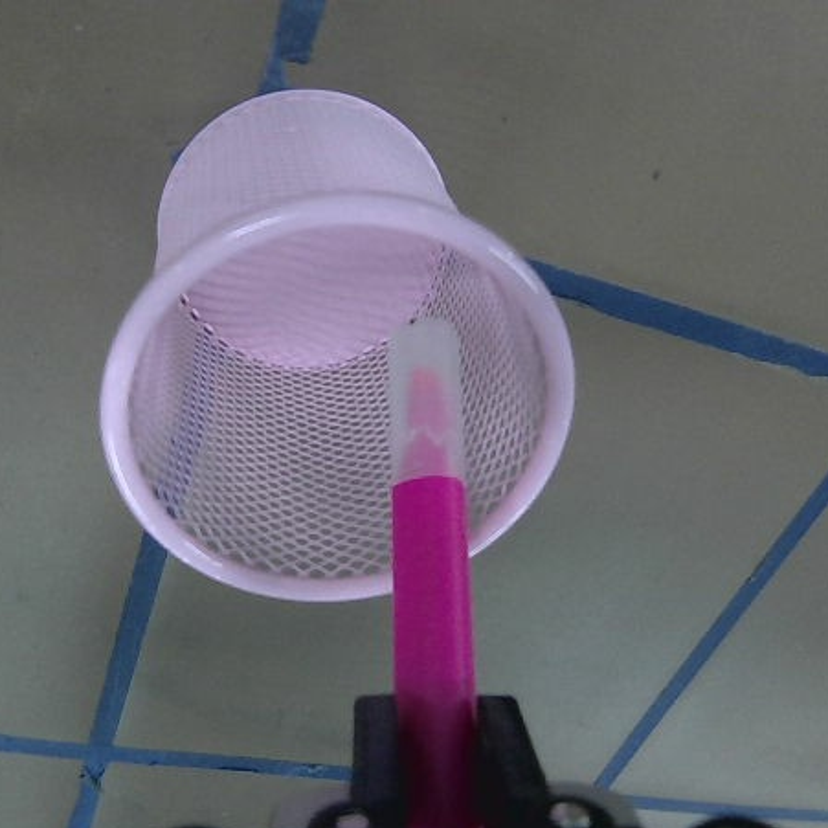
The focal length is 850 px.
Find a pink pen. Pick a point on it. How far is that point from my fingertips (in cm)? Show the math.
Where the fingertips would meet: pixel (435, 748), depth ~ 16.0 cm
Pink pen: pixel (434, 551), depth ~ 15.4 cm
Ahead = object depth - fingertip depth = 15.4 - 16.0 = -0.6 cm
Right of the fingertips ~ -0.1 cm
Down from the fingertips ~ -3.8 cm
Distance = sqrt(ahead**2 + right**2 + down**2) = sqrt((-0.6)**2 + (-0.1)**2 + (-3.8)**2) = 3.8 cm
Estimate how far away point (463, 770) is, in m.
0.131
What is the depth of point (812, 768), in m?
0.439
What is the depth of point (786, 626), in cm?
37.1
